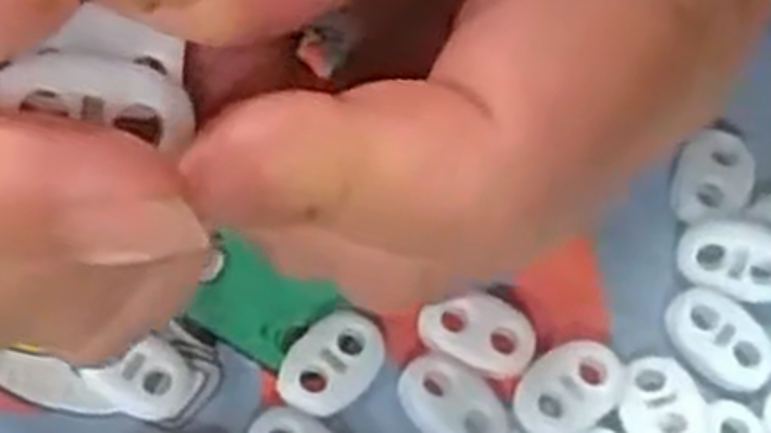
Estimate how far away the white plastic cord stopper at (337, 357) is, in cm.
25.2
